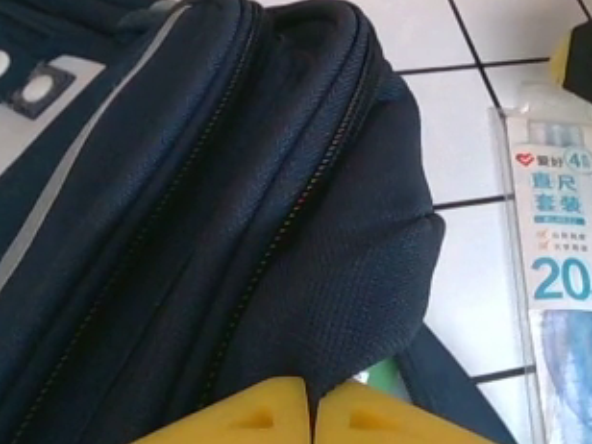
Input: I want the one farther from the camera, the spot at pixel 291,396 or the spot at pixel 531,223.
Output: spot at pixel 531,223
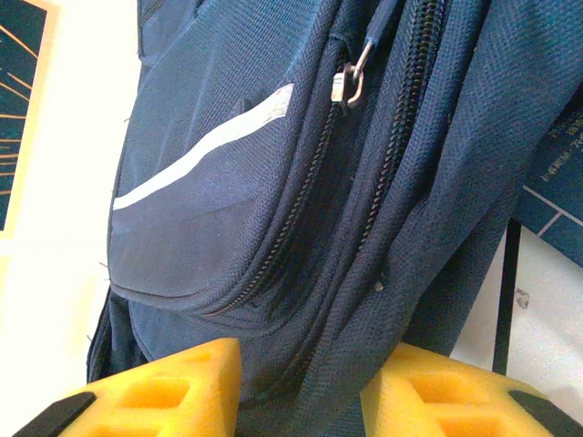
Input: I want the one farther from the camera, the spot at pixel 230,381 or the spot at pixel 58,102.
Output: spot at pixel 58,102
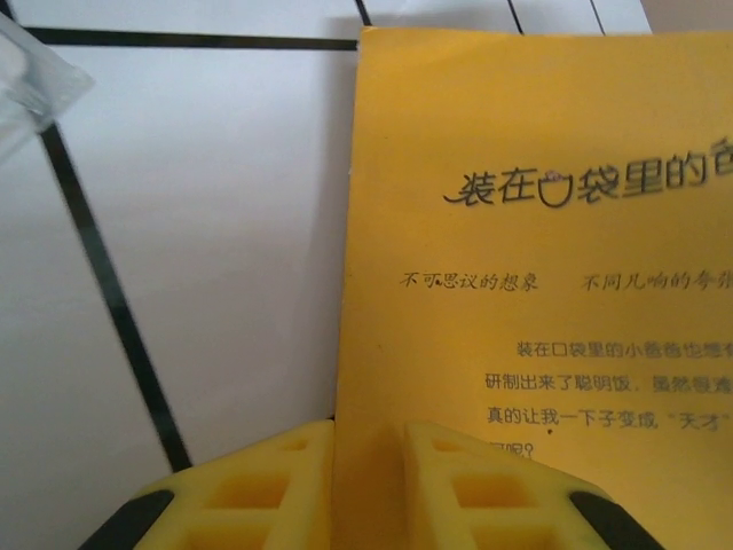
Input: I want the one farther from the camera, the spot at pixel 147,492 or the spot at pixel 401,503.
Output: spot at pixel 401,503
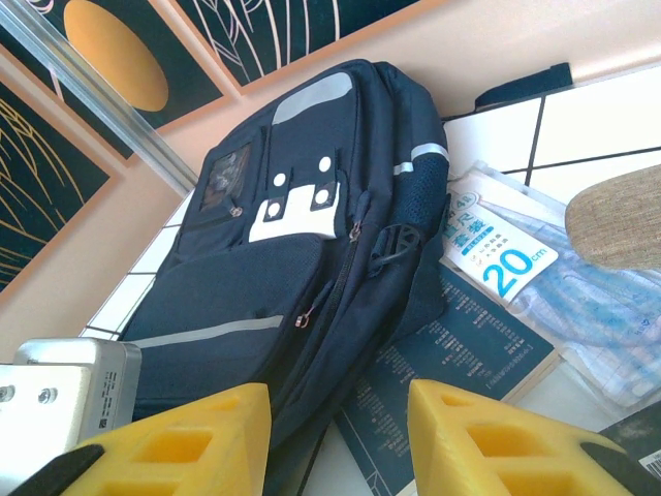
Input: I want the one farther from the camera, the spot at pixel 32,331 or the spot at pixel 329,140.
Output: spot at pixel 32,331
